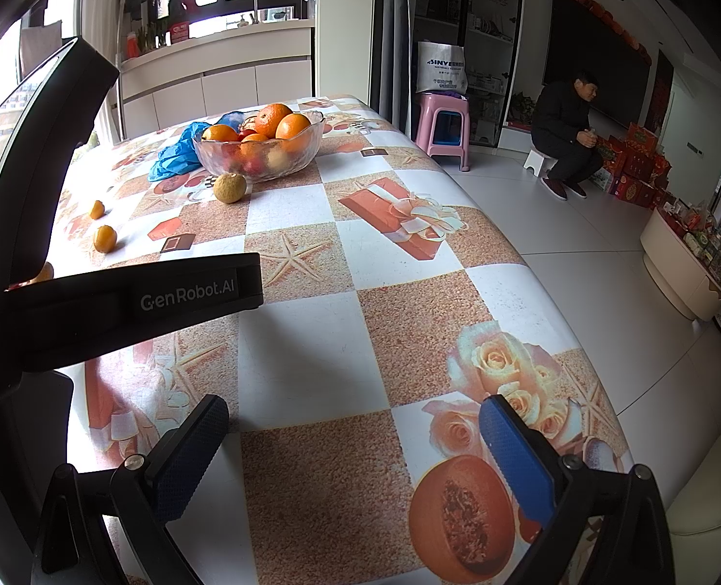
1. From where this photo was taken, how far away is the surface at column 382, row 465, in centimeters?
about 10.1 cm
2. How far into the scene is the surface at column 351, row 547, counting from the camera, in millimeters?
about 77 mm
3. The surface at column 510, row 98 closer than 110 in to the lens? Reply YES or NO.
YES
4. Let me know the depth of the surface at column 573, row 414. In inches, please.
about 4.2 in
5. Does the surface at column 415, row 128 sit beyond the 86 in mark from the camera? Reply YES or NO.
NO
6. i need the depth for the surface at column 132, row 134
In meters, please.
about 1.135 m
